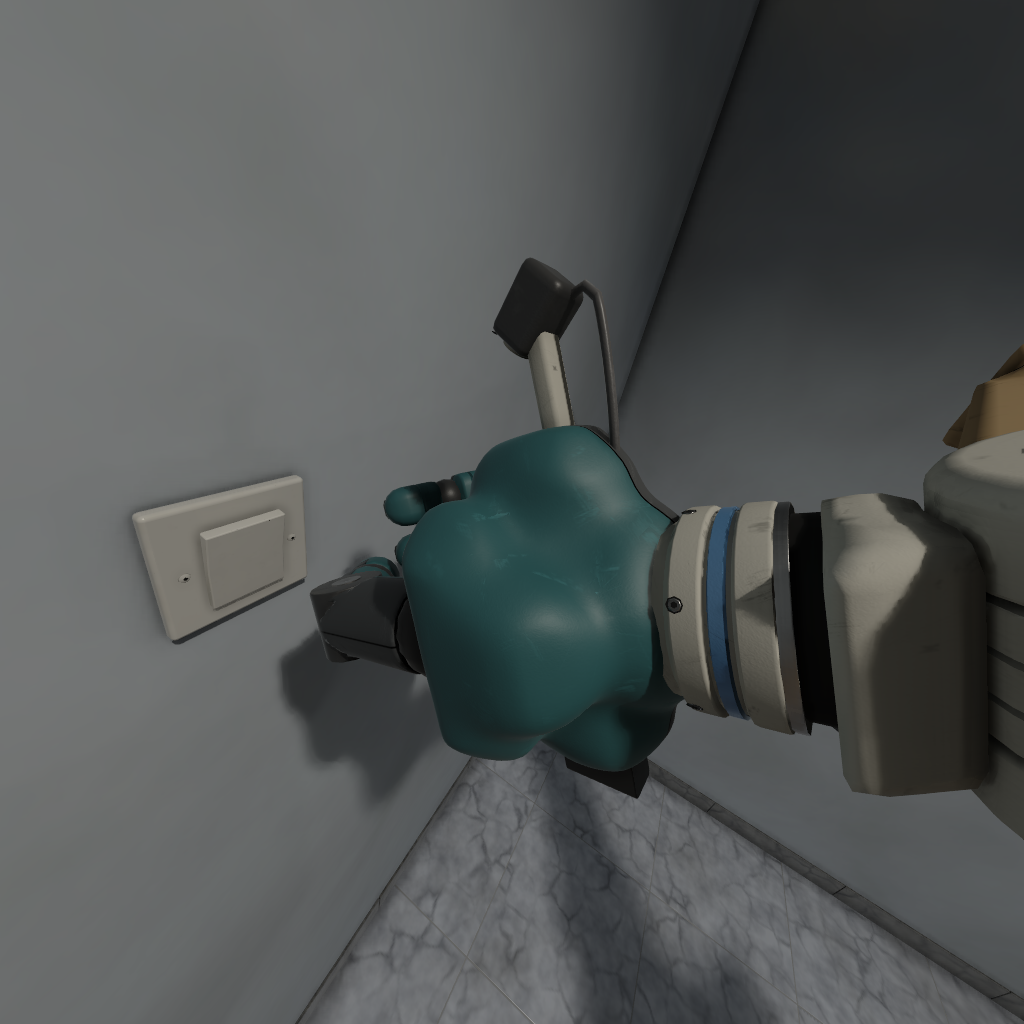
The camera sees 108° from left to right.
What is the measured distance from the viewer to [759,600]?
0.259 ft

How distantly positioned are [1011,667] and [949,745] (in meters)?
0.019

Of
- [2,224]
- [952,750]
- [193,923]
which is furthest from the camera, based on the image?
[193,923]

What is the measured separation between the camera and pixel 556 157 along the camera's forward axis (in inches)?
14.05

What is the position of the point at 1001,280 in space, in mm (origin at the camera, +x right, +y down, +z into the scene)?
(888, -420, 664)

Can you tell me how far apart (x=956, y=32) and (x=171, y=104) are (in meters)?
1.176

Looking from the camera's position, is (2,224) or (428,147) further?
(428,147)

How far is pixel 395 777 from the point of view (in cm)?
67.6

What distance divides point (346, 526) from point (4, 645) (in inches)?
7.00

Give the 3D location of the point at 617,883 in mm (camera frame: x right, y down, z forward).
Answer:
(320, 1126, 1109)

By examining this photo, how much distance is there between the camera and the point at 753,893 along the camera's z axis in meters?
1.161

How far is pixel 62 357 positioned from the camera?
14.3cm

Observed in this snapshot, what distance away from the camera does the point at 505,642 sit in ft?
0.295

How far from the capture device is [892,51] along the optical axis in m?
0.643

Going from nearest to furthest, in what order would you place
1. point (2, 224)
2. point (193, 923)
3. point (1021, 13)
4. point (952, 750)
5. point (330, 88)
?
point (952, 750)
point (2, 224)
point (330, 88)
point (193, 923)
point (1021, 13)

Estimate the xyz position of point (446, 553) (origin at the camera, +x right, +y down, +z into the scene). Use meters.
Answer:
(-0.019, 0.012, 0.104)

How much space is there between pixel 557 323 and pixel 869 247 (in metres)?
1.032

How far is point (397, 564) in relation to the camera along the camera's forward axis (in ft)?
1.317

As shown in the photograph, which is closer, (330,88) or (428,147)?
(330,88)

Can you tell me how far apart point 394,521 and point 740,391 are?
982 mm

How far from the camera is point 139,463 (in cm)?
17.6

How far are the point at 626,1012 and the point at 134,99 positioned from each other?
1.630m

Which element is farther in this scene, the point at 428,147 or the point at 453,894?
the point at 453,894
